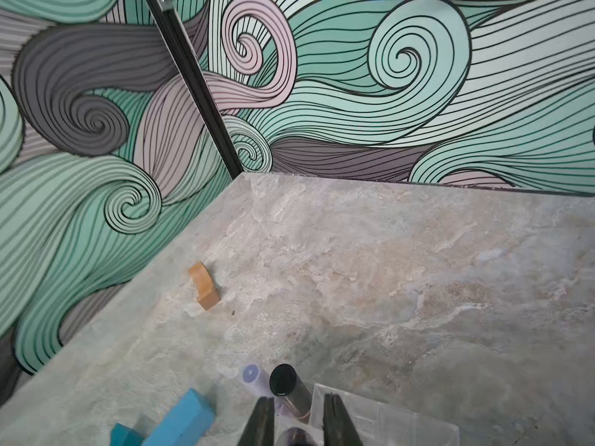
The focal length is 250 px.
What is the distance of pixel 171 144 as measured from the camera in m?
0.537

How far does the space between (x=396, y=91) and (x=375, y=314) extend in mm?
292

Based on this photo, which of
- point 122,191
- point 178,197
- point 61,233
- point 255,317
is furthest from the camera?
point 178,197

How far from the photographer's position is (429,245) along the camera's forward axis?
0.311 meters

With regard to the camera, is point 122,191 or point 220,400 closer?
point 220,400

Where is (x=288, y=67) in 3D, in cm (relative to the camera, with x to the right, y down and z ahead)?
(-1.5, -24.8, 42.3)

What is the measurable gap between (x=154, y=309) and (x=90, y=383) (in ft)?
0.344

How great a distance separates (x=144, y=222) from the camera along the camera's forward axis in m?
0.510

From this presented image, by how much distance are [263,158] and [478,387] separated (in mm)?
506

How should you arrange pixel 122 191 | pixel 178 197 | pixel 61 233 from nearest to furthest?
pixel 61 233, pixel 122 191, pixel 178 197

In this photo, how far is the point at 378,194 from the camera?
38.7cm

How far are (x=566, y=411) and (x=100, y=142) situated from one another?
0.657 meters

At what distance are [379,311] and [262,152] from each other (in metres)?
0.414

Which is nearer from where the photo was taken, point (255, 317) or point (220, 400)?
point (220, 400)

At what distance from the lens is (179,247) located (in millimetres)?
430

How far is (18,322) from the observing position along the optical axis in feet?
1.234

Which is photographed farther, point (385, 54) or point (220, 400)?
point (385, 54)

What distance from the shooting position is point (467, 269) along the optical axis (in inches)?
11.05

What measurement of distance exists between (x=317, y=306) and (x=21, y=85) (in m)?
0.497

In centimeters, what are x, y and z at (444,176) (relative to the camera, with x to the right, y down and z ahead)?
(23.0, -6.9, 39.5)

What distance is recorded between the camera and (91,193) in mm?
432

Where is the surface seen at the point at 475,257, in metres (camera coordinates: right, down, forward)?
(0.202, 0.036, 0.286)

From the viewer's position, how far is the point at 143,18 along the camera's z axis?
0.452 m
